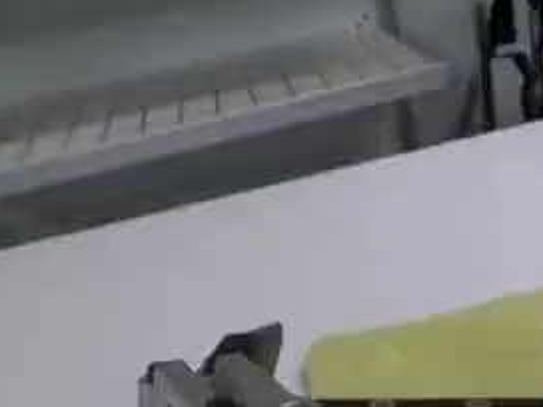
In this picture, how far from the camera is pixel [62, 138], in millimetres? 1070
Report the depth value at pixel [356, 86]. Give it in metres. 0.992
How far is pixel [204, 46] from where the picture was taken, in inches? 51.4
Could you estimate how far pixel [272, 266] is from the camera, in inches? 17.2
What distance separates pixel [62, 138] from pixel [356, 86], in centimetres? 45.8
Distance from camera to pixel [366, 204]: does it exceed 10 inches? yes
